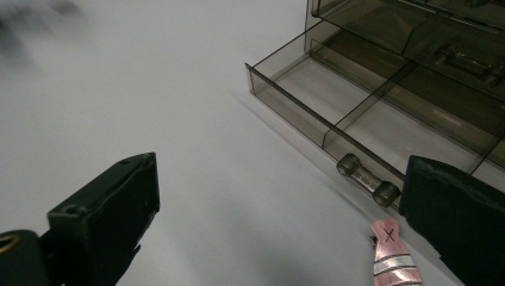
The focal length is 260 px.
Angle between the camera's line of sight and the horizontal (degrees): 55 degrees
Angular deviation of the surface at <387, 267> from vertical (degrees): 81 degrees
